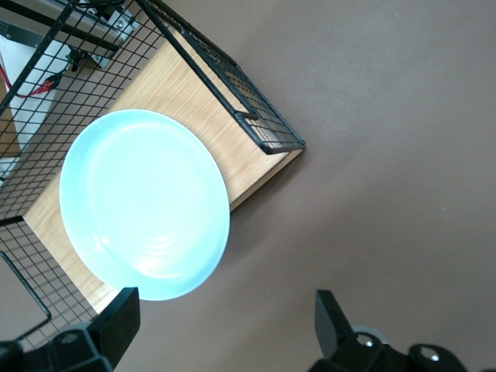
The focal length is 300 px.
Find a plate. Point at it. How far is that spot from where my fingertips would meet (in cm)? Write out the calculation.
Where the fingertips would meet: pixel (230, 296), depth ≈ 16.4 cm
Plate: pixel (145, 203), depth ≈ 30.4 cm
Ahead = object depth - fingertip depth = 30.4 - 16.4 = 14.0 cm
Right of the fingertips ≈ -9.6 cm
Down from the fingertips ≈ -4.3 cm
Distance = √(ahead² + right² + down²) = √(14.0² + (-9.6)² + (-4.3)²) = 17.5 cm
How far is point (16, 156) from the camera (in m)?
0.54
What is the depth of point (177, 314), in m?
0.51
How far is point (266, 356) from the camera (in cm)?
48.0
